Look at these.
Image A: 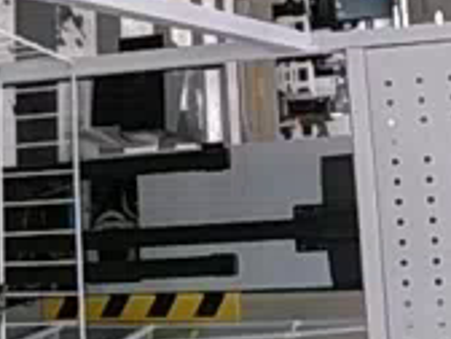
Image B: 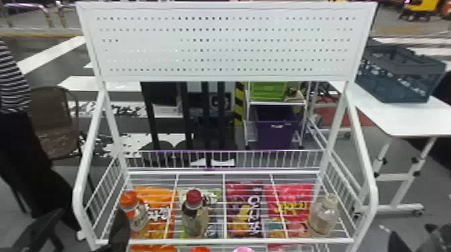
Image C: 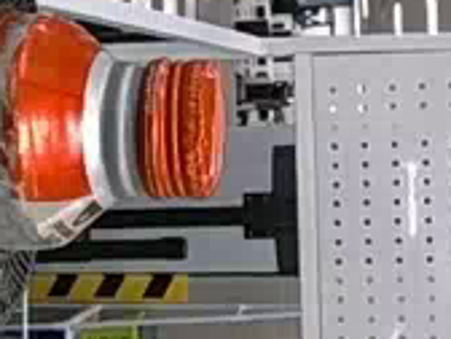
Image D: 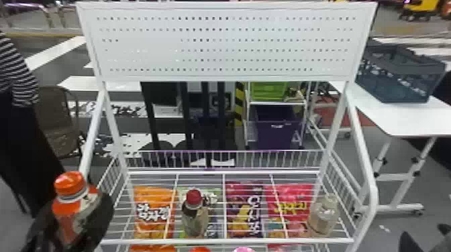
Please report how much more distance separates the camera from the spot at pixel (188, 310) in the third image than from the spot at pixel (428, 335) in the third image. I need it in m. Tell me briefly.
About 1.73 m.
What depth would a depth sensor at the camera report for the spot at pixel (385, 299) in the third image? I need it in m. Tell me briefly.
0.49 m, roughly.
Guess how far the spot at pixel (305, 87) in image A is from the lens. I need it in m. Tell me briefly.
Close to 8.69 m.
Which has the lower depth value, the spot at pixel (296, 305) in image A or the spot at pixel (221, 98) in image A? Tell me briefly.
It looks like the spot at pixel (296, 305) in image A is nearer.
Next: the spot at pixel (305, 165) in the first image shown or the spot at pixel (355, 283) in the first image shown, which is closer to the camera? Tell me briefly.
The spot at pixel (355, 283) in the first image shown, by the look of it.
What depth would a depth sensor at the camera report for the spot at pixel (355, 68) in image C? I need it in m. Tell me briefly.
About 0.49 m from the camera.
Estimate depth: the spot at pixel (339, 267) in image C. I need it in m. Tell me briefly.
It's roughly 0.49 m from the lens.
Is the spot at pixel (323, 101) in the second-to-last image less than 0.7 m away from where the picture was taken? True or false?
true
